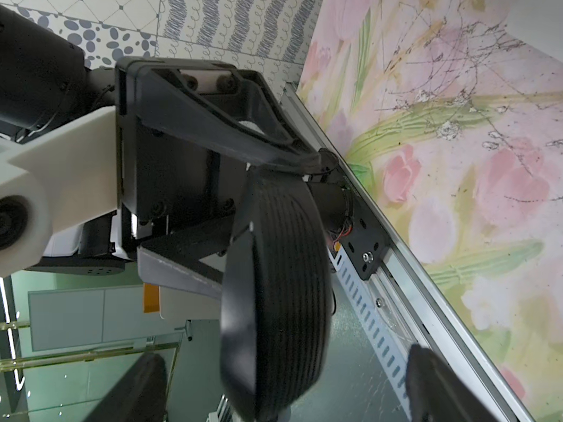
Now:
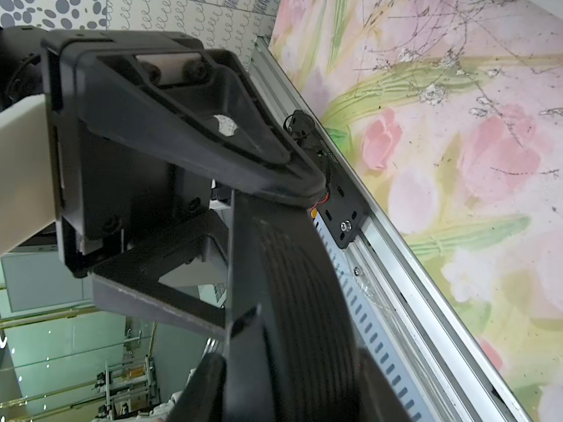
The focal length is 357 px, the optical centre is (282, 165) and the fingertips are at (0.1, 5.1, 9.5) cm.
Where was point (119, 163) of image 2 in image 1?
[166, 160]
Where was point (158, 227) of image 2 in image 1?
[197, 222]
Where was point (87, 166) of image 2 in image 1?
[141, 159]
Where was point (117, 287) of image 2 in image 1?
[158, 259]
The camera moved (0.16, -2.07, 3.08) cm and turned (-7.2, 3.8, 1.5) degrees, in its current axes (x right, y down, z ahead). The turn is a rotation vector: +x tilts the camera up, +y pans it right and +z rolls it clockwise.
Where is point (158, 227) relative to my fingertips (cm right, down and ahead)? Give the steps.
Same point in image 1: (197, 222)
Lens distortion: small
Corrected for the turn = (197, 222) rotated by (7.2, -3.8, -1.5) degrees = (174, 180)
Parallax in y = 180 - 227 = -47 px
Pixels from centre = 180 - 165 = 15 px
Depth = (focal length * move down - pixels from centre * move ahead) / parallax = (357 * (-2.07) - 15 * 3.08) / (-47) = (-738.99 - 46.2) / (-47) = -785.19 / (-47) = 16.7 cm
Right of the camera: about -5.8 cm
Down from the camera: about 2.7 cm
From the fingertips = (right, down, depth) - fingertips = (-5.8, 2.7, 16.7) - (0.1, 5.1, 9.5) = (-5.9, -2.4, 7.2) cm
Between the fingers? no
